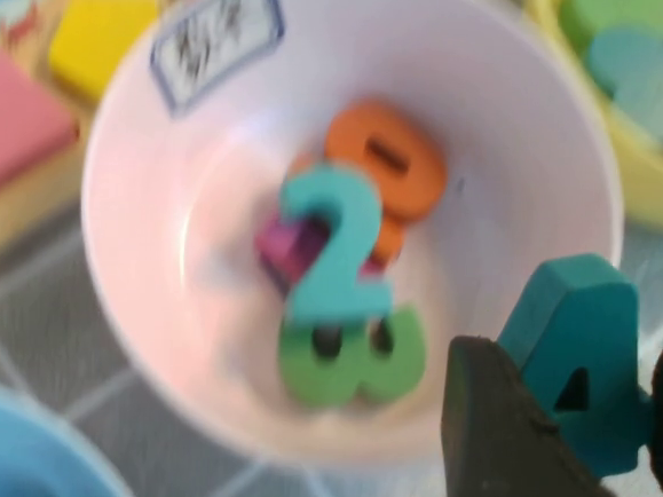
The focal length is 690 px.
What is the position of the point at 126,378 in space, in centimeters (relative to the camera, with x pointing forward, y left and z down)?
(19.0, 5.6, 3.5)

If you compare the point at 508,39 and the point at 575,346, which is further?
the point at 508,39

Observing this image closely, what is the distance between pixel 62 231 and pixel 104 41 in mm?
60

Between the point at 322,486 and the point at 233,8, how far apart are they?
128 millimetres

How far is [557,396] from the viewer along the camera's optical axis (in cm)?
11.7

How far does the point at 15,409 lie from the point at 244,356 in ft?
0.217

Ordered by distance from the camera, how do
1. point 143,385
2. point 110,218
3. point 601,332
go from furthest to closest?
point 143,385 > point 110,218 > point 601,332

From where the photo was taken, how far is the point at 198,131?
197mm

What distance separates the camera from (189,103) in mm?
188

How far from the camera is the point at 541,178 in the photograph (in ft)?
0.615

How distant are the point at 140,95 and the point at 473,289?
105 mm

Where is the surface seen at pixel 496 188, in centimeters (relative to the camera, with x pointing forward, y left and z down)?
(19.8, -4.7, -1.7)

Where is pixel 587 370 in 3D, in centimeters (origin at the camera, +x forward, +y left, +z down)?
(11.5, -4.2, 2.0)

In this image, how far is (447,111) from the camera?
0.202 metres

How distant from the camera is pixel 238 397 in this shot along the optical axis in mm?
188

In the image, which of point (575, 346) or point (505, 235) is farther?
point (505, 235)

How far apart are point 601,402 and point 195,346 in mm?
110

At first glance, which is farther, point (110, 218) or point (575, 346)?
point (110, 218)

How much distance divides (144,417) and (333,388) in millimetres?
51

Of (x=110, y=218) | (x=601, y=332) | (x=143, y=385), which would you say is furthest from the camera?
(x=143, y=385)

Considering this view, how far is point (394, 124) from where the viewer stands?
210mm

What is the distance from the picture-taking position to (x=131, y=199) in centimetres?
17.6

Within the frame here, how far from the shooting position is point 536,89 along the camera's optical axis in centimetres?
18.4
